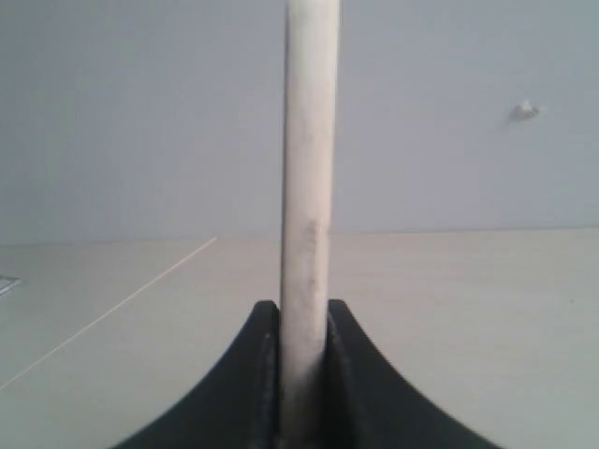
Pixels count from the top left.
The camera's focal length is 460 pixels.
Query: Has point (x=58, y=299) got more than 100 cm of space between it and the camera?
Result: no
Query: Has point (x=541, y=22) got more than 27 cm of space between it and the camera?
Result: yes
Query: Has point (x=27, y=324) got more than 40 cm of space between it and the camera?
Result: yes
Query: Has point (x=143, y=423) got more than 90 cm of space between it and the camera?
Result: no
